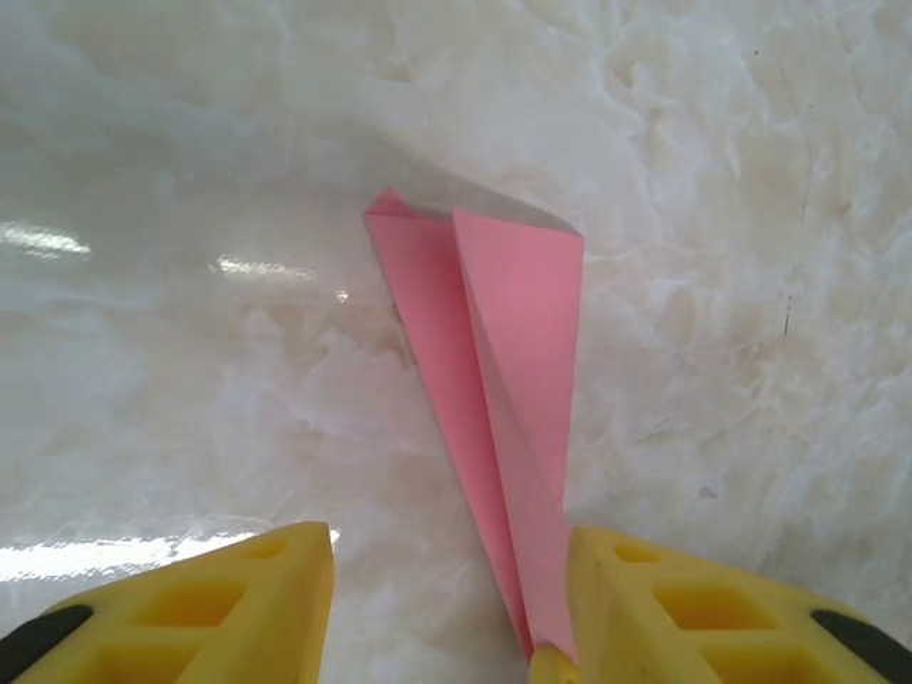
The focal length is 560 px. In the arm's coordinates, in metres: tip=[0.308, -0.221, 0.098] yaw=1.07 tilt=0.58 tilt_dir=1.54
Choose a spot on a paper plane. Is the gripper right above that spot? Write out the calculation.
Paper plane: pixel (499, 328)
Going straight down, the gripper lands at: (307, 412)
Error right in the picture ~ 0.065 m
Error up in the picture ~ 0.020 m
Picture right, in the arm's axes = (cos(yaw), sin(yaw)) = (cos(1.07), sin(1.07)) = (0.480, 0.877)
Picture up, in the arm's axes = (-sin(yaw), cos(yaw)) = (-0.877, 0.480)
Move = error right * picture right + error up * picture up = 0.065 * (0.480, 0.877) + 0.020 * (-0.877, 0.480) = (0.014, 0.067) m
Goal = tip + move = (0.308, -0.221) + (0.014, 0.067) = (0.322, -0.154) m
Distance to move = sqrt(0.014**2 + 0.067**2) = 0.068 m
Lined up (within 0.02 m)? 0.068 >= 0.02, so no
